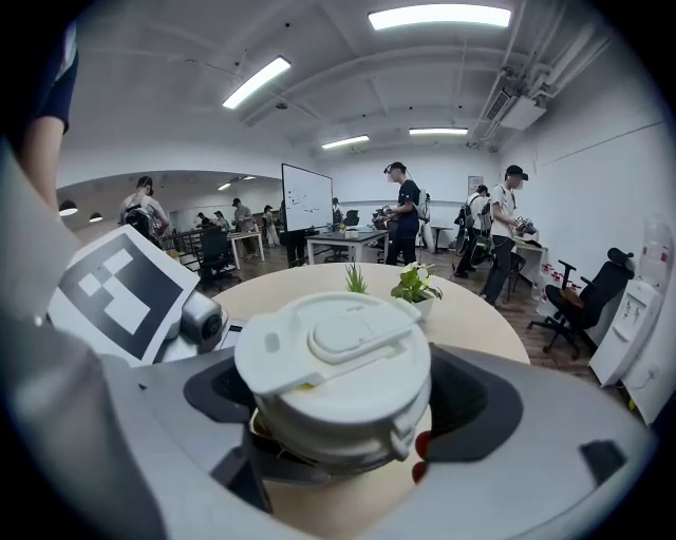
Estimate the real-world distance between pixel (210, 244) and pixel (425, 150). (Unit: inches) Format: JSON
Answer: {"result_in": 209.1}
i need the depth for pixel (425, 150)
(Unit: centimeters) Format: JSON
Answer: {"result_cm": 338.8}
